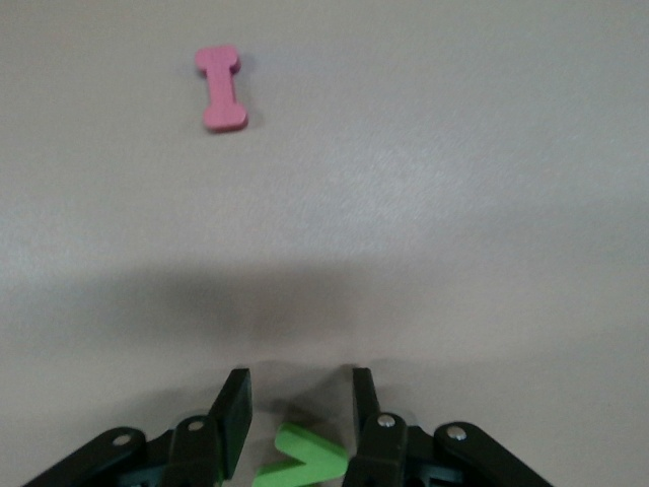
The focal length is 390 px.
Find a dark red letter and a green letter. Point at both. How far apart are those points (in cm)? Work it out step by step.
Dark red letter: pixel (222, 88), depth: about 14.9 cm
Green letter: pixel (303, 459), depth: about 15.4 cm
Difference across the image: about 14.7 cm
Depth difference = 15.4 - 14.9 = 0.5 cm
Straight-line distance = sqrt(difference across the image^2 + depth difference^2) = sqrt(14.7^2 + 0.5^2) = 14.7 cm
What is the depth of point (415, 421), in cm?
16.1
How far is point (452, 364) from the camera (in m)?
0.160
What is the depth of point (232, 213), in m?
0.156
